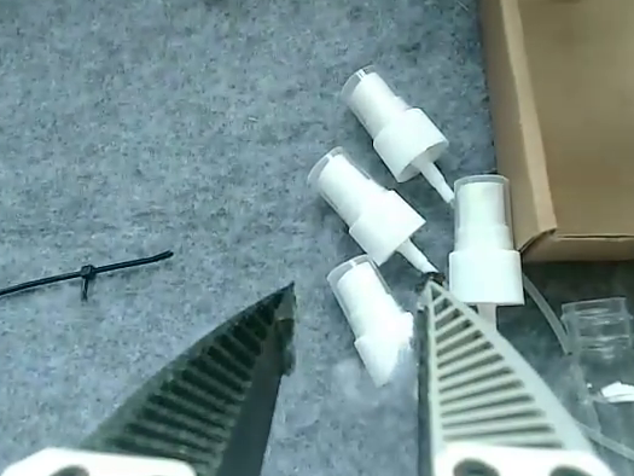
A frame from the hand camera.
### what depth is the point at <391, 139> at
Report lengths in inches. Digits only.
7.5

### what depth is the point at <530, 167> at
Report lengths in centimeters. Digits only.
15.8

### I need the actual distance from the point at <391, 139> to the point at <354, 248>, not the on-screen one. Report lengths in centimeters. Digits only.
4.2

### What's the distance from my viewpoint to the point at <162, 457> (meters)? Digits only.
0.084

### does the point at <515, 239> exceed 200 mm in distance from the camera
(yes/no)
No.

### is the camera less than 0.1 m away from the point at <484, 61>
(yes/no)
No.

